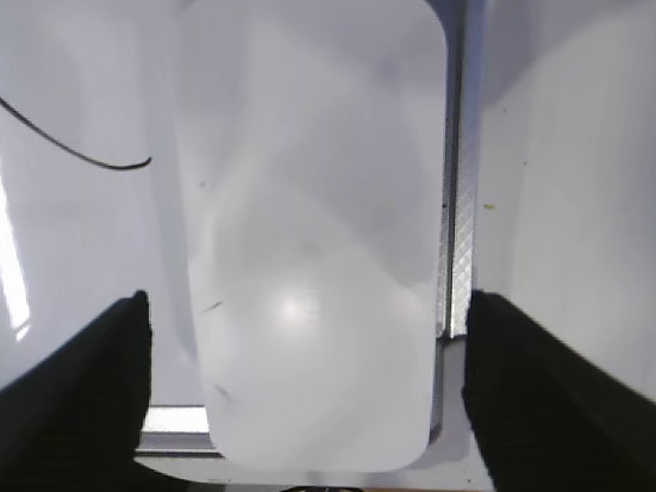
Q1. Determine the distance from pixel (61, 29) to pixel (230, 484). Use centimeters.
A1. It comes to 17.0 cm.

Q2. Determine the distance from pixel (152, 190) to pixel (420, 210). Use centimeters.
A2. It comes to 8.2 cm.

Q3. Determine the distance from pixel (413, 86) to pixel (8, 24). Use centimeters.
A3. It comes to 11.1 cm.

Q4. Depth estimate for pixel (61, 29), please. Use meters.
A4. Around 0.154 m.

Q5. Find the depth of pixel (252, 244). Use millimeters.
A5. Approximately 139 mm.

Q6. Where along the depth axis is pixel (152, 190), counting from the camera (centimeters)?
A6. 17.1 cm from the camera.

